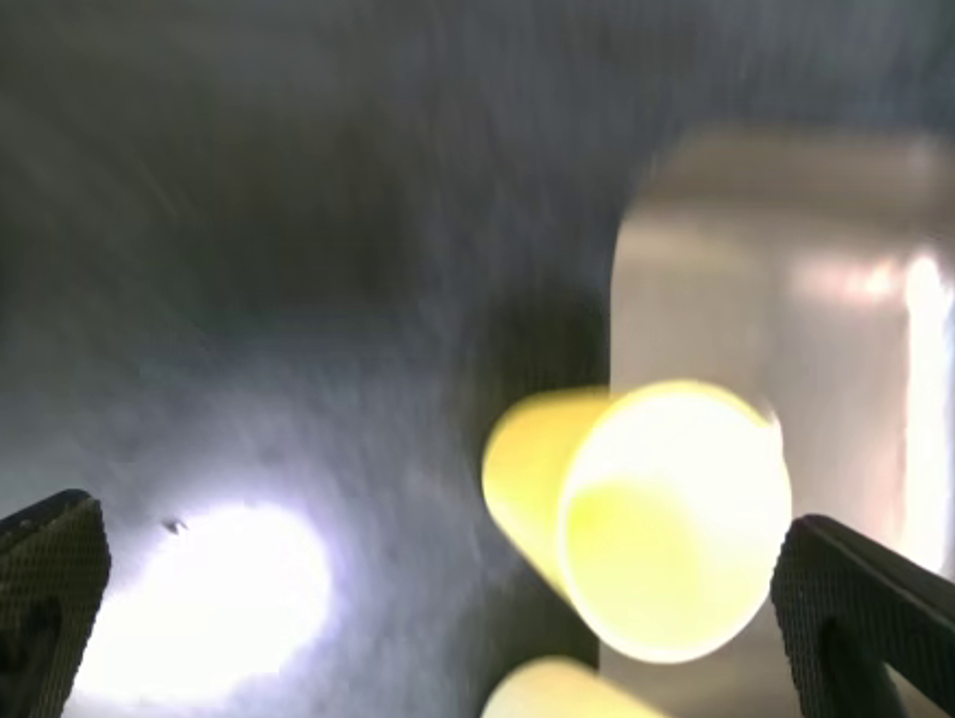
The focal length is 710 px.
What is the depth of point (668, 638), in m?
0.200
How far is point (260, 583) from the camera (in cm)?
24.7
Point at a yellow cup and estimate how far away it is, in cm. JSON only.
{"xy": [644, 494], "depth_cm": 24.8}
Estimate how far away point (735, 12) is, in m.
0.326
